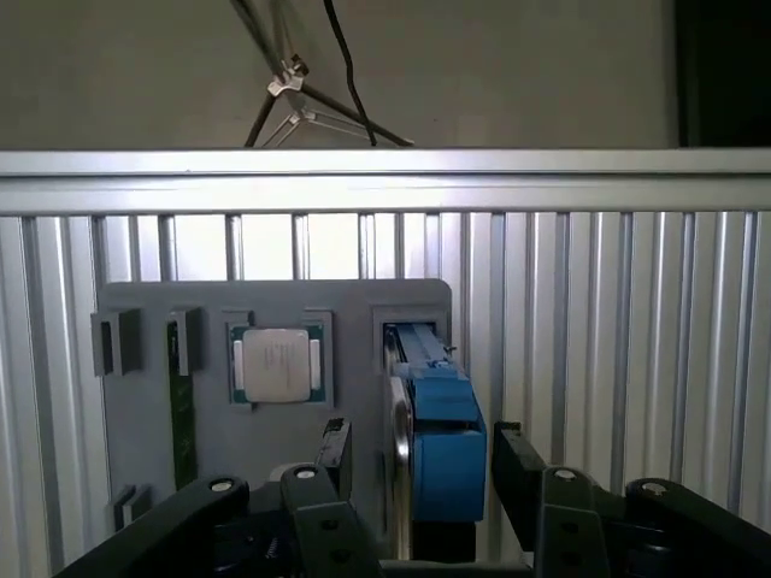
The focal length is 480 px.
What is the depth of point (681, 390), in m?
0.303
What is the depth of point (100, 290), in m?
0.278
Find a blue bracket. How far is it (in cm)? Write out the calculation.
Pixel: (451, 436)
Edge pixels: (414, 425), (481, 417)
Size in pixels = √((481 − 414)² + (425 − 417)²) = 67 px
Physical size ≈ 2.0 cm
Distance = focal length × physical size / size in pixels = 480 × 2.0 / 67 = 14.3 cm
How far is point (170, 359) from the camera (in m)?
0.253
